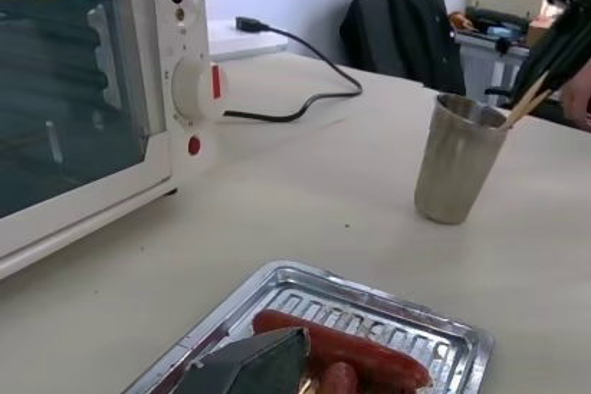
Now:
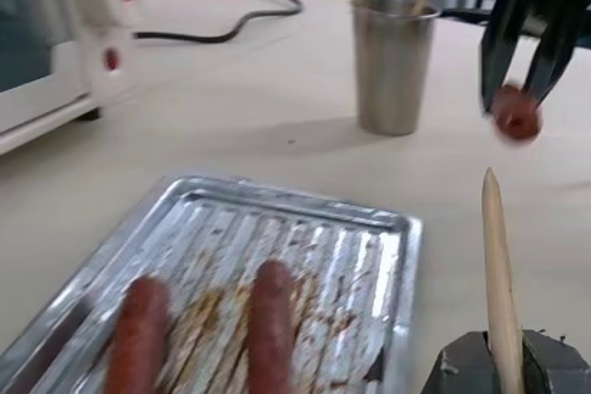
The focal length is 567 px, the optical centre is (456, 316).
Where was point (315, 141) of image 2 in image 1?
[372, 230]
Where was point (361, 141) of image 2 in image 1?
[415, 232]
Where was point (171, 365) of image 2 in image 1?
out of view
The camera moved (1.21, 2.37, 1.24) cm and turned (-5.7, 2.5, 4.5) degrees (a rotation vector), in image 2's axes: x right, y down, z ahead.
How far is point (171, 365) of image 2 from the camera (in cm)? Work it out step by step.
Match in image 1: out of view, so can't triangulate
Depth ≈ 21.5 cm
